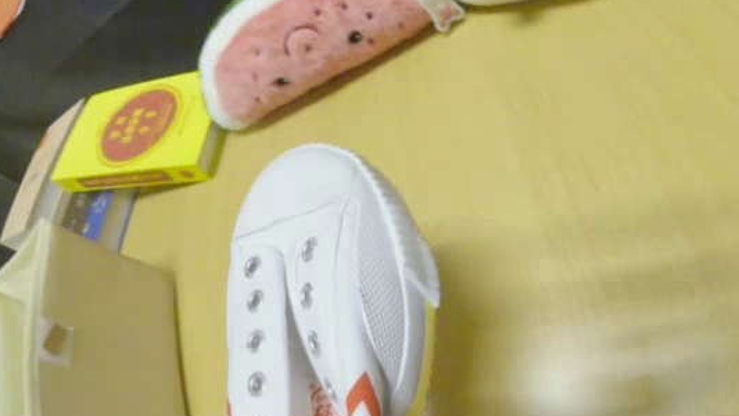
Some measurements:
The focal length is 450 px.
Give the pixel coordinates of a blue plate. Not in view.
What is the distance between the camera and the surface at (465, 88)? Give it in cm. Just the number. 39.5
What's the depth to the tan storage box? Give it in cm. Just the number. 31.4
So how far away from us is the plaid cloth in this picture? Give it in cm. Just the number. Can't see any plaid cloth.
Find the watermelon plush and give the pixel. (314, 31)
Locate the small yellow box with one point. (143, 133)
